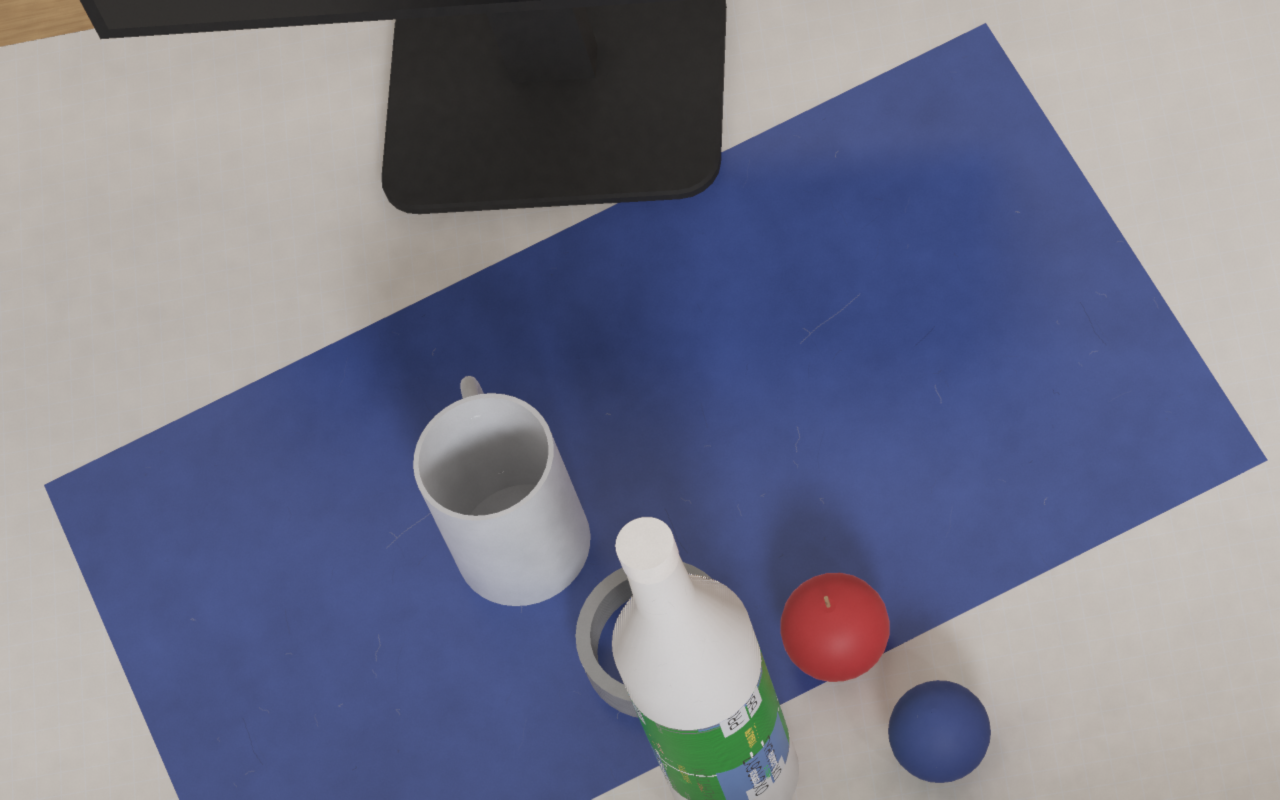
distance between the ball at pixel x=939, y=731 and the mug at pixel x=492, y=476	0.34 metres
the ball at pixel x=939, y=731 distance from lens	2.11 metres
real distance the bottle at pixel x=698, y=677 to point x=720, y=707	0.03 metres
